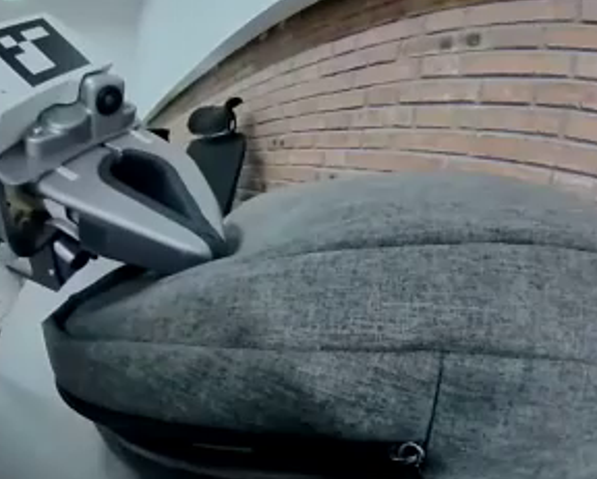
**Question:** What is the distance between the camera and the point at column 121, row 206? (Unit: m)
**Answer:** 0.17 m

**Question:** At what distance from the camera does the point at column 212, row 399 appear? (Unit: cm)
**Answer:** 12 cm

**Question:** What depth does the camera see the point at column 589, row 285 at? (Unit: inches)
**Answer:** 3 in

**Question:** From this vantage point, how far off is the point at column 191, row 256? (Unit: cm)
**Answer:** 17 cm

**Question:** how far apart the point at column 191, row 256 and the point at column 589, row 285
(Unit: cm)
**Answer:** 18 cm

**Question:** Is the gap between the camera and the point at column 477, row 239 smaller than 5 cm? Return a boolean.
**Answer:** false

